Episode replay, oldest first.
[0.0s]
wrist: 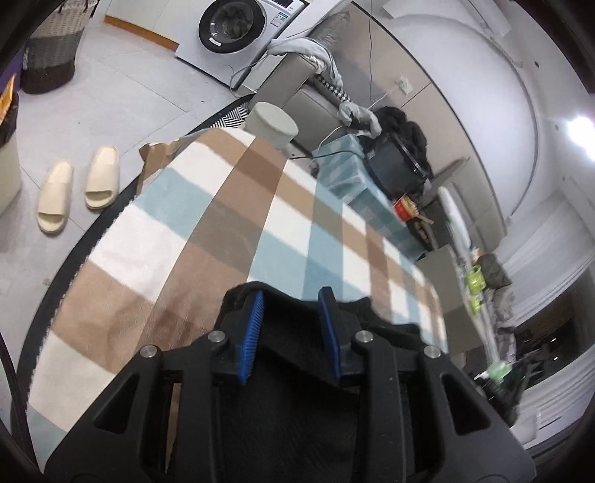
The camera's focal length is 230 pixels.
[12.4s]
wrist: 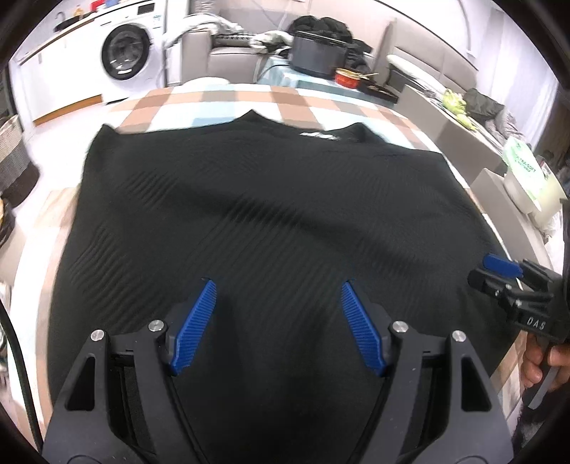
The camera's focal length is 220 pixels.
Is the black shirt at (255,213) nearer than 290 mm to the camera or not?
Yep
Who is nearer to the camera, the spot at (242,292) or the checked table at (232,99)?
spot at (242,292)
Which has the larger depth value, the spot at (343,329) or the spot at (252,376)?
spot at (343,329)
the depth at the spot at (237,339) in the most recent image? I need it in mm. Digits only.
117
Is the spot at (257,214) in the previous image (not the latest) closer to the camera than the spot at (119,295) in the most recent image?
Nope
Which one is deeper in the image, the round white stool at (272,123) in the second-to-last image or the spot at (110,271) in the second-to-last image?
round white stool at (272,123) in the second-to-last image
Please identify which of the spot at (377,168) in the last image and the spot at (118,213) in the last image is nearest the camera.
spot at (118,213) in the last image
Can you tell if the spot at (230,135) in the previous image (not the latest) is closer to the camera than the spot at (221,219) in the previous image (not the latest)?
Nope
